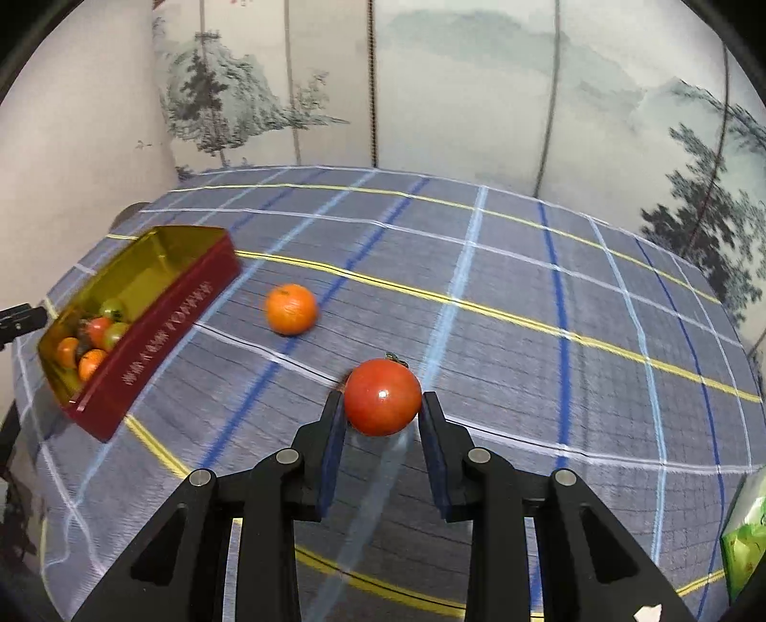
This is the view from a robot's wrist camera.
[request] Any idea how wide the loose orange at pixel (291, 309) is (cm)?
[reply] From the image, the width of the loose orange at pixel (291, 309) is estimated at 4.1 centimeters.
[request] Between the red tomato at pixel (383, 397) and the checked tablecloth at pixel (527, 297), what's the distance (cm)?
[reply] The straight-line distance between the red tomato at pixel (383, 397) and the checked tablecloth at pixel (527, 297) is 21.2 centimeters.
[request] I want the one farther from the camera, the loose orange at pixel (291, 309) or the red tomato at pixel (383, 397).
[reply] Comparing how far the loose orange at pixel (291, 309) and the red tomato at pixel (383, 397) are from the camera, the farther is the loose orange.
